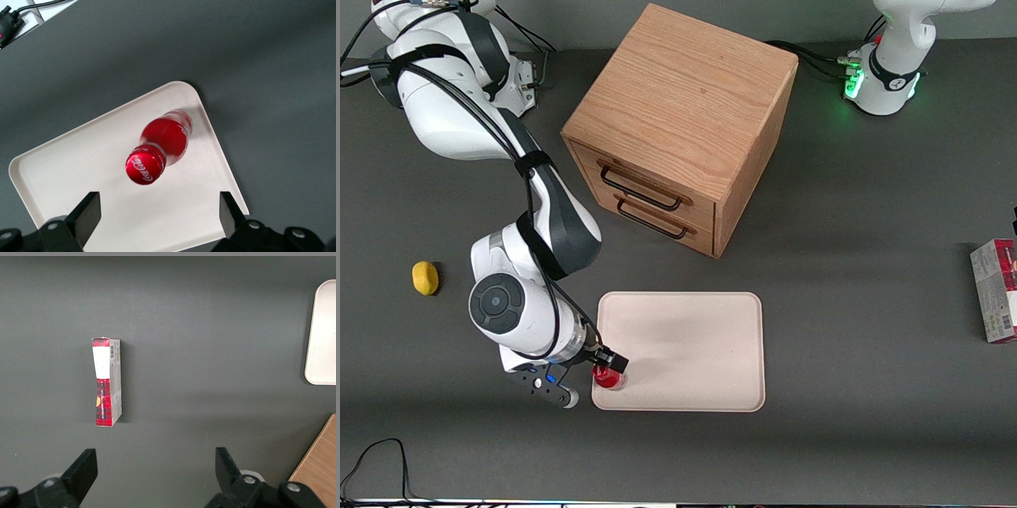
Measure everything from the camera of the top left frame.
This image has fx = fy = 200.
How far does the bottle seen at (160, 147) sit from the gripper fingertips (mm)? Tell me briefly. Something like 41 millimetres.
